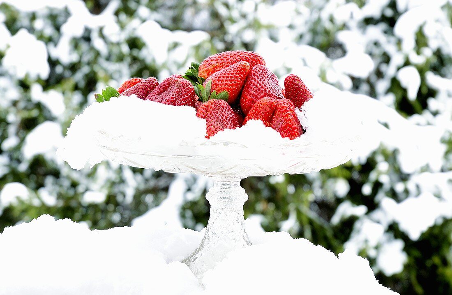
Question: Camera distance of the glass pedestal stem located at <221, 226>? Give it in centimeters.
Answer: Roughly 57 cm

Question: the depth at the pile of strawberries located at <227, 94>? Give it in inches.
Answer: Roughly 20 in

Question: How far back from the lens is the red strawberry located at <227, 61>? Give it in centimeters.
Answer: Roughly 55 cm

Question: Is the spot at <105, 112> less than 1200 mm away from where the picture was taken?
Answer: Yep

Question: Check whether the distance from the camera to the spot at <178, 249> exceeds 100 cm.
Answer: Nope

